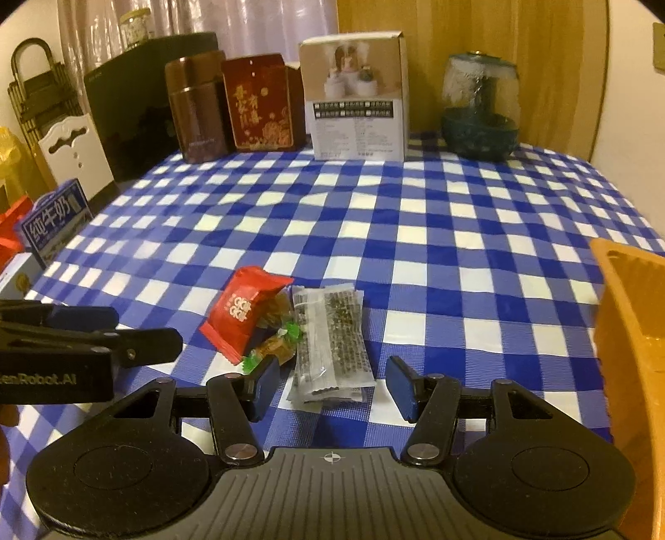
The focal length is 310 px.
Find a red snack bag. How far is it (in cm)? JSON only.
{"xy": [232, 321], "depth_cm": 20.0}
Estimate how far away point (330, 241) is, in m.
0.288
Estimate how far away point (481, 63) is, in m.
0.304
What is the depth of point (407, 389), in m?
0.103
